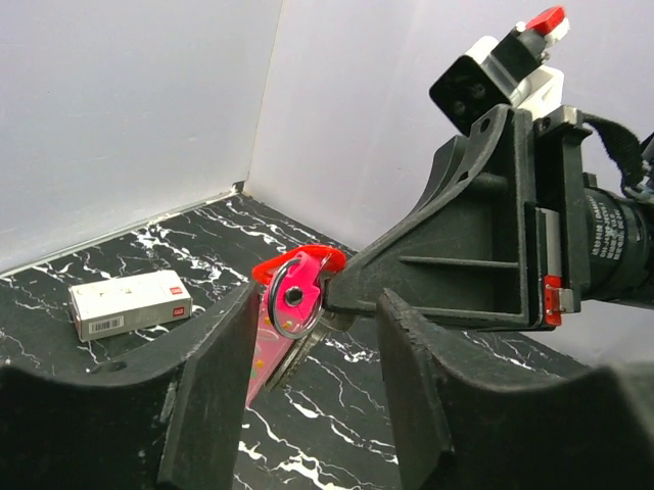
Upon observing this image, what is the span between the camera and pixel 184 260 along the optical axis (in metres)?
0.560

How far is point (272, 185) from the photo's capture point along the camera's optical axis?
82.9cm

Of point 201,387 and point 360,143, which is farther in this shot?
point 360,143

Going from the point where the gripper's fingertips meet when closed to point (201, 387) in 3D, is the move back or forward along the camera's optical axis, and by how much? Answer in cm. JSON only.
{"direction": "back", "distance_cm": 6.2}

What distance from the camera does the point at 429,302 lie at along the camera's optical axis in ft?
0.546

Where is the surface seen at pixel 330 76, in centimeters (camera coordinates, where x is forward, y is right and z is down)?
(69.3, 1.9, -29.8)

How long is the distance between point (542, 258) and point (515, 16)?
1.716ft

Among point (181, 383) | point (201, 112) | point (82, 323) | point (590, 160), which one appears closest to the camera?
point (181, 383)

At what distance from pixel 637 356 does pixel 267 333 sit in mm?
692

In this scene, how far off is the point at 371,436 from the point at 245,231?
396mm

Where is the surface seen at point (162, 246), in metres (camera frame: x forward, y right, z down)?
(0.577, -0.226, -0.001)

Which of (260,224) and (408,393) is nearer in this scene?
(408,393)

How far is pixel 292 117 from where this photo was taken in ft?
2.482

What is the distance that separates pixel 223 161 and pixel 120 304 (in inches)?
16.51

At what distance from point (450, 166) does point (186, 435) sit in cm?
17.3

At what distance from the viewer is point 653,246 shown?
0.189m

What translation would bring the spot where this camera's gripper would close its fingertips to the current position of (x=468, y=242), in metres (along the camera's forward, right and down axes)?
(0.027, 0.068, -0.021)

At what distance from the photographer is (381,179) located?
703 mm

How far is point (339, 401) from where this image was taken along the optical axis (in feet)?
1.378

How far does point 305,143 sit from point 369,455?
0.555m

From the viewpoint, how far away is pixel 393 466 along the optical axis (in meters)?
0.371

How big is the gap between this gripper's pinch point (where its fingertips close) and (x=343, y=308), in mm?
15

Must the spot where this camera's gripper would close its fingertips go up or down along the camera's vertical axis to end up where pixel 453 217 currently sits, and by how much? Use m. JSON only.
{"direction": "up", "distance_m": 0.032}

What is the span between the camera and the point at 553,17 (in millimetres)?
202

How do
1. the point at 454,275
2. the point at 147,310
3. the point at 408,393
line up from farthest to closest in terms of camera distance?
the point at 147,310, the point at 454,275, the point at 408,393

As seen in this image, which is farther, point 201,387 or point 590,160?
point 590,160

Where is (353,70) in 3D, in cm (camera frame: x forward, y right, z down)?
(67.2, 5.7, -29.7)
